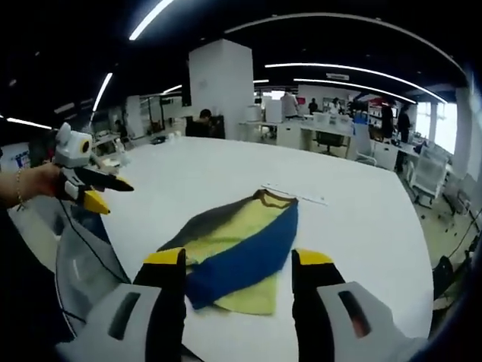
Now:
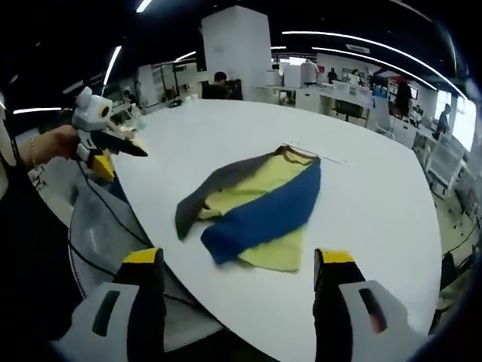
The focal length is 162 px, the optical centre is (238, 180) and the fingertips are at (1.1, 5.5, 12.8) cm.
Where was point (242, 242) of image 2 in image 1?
[219, 289]
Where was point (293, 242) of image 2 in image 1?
[267, 287]
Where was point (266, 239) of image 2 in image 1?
[241, 286]
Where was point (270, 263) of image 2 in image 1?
[245, 308]
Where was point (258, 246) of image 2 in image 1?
[233, 293]
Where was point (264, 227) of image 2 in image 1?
[240, 273]
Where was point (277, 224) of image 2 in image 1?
[253, 270]
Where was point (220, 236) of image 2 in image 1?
[197, 283]
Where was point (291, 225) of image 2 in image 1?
[266, 271]
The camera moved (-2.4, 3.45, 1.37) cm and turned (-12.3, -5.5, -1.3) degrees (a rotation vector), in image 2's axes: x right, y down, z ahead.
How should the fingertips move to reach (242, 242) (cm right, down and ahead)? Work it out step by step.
In image 1: (219, 289)
Lens distortion: too large to triangulate
Depth by eye ≈ 27.3 cm
Right of the camera ≈ 0.8 cm
Down from the camera ≈ 11.2 cm
Offset = (right, down, depth) - fingertips = (0.8, 11.2, 27.3) - (1.1, 5.5, 12.8) = (-0.3, 5.7, 14.5) cm
Would closing now pinch that exact spot? no
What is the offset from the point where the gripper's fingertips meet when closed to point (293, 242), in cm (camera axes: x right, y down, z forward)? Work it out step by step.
In image 1: (267, 287)
Lens distortion: large, but it has little effect on this depth
With the camera's turn undone = (267, 287) rotated by (12.3, 5.5, 1.3) degrees = (278, 245)
Disparity in x = 278 - 293 = -15 px
Pixels from centre = 278 - 238 = 40 px
Depth = (focal length · move right - pixels from centre · move ahead) / disparity = (162 · (-2.4) - 40 · 1.37) / (-15) = (-388.8 - 54.8) / (-15) = -443.6 / (-15) = 29.6 cm
Right of the camera ≈ 11.1 cm
Down from the camera ≈ 12.5 cm
Offset = (right, down, depth) - fingertips = (11.1, 12.5, 29.6) - (1.1, 5.5, 12.8) = (10.0, 7.0, 16.8) cm
Would closing now pinch that exact spot? no
